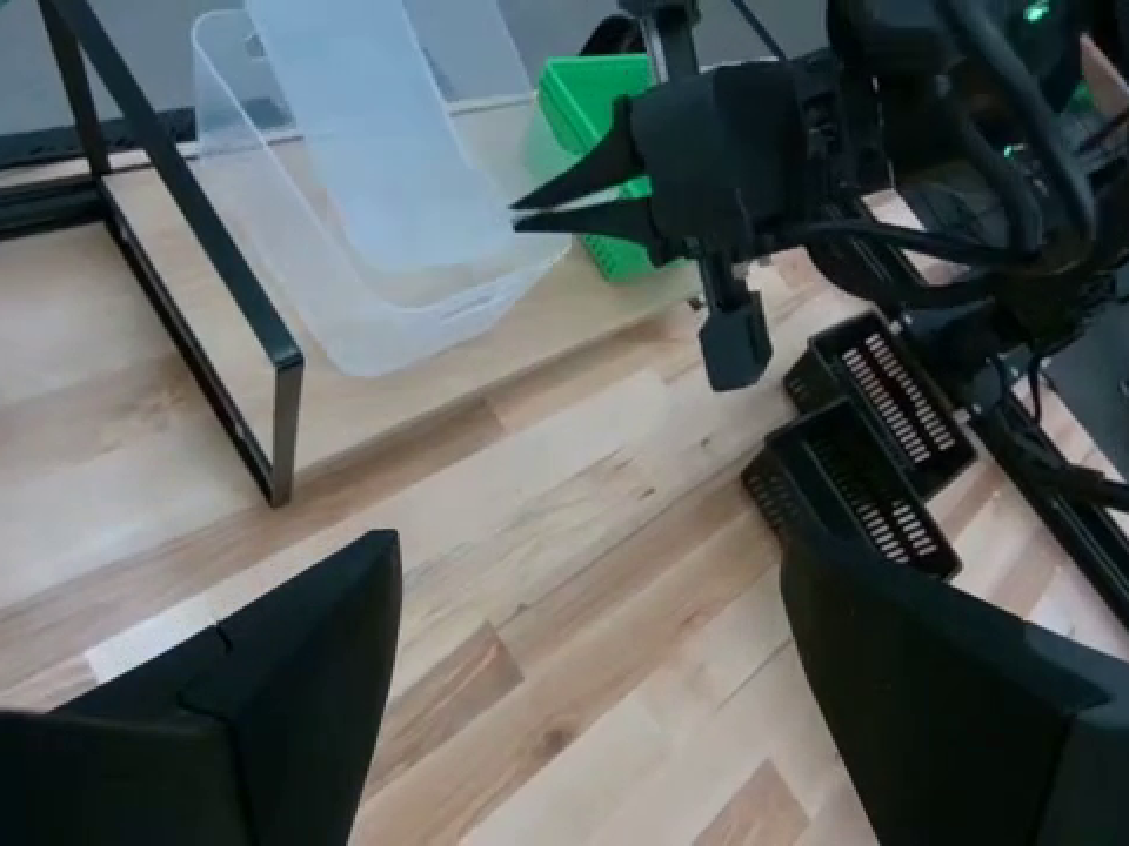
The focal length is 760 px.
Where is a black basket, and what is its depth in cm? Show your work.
Position in the image: (869, 377)
Edge pixels: (817, 337), (944, 482)
Apparent size = sqrt((944 - 817)^2 + (482 - 337)^2) = 193 px
True size: about 16.8 cm
Distance from the camera = focal length * true size / apparent size = 760 * 16.8 / 193 = 66.2 cm
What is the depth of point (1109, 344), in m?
3.232
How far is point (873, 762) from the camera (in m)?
0.084
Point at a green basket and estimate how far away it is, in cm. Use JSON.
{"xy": [586, 81], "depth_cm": 55.3}
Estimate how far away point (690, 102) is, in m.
0.284
